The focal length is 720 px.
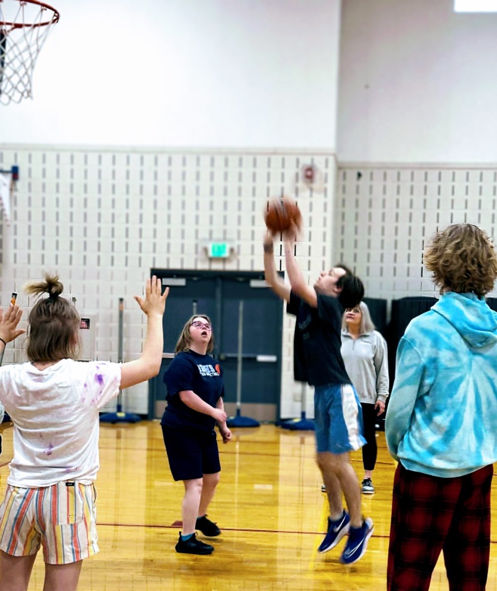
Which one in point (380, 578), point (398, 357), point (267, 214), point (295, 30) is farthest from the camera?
point (295, 30)

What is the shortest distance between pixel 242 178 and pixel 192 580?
7144 millimetres

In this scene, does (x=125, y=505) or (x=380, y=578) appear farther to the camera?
(x=125, y=505)

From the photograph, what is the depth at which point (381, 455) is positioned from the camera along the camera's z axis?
4168 mm

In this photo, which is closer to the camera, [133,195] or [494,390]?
[494,390]

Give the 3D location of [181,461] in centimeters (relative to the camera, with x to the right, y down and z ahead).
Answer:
(-41, 101, 439)

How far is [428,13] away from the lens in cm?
1103

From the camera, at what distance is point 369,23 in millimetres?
11195

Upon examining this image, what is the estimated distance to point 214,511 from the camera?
5.61m

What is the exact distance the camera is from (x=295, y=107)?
1045cm

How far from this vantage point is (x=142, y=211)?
34.8ft

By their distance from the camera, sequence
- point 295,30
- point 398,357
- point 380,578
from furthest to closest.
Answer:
point 295,30
point 380,578
point 398,357

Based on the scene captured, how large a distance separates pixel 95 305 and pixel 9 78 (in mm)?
3050

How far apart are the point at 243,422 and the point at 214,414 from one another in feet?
14.9

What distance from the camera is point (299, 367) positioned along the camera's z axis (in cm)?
344

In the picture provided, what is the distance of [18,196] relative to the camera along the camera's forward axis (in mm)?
10586

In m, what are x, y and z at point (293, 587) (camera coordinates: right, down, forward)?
(0.26, 1.68, 4.17)

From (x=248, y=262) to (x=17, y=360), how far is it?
6519 mm

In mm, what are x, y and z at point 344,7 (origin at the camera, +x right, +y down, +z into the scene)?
(1486, -4462, 11203)

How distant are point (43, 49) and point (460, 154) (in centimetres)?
637

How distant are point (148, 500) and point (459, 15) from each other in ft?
28.9

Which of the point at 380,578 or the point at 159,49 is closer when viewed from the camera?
the point at 380,578

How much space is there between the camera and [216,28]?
1048 cm
